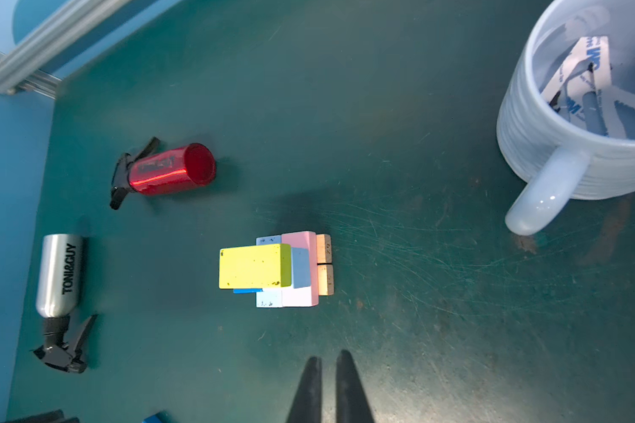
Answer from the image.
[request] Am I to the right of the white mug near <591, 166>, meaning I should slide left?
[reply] no
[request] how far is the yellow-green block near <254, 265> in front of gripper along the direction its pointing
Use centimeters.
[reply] 11.5 cm
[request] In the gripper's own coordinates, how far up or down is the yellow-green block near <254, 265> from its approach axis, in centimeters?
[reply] 4.8 cm down
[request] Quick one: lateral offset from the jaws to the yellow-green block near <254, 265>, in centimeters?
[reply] 4.8 cm left
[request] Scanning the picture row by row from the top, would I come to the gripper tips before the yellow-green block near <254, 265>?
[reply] no
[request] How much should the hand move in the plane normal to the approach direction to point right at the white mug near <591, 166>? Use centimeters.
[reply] 14.1 cm right / 3.8 cm up
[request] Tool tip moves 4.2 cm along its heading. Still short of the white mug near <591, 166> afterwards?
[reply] yes
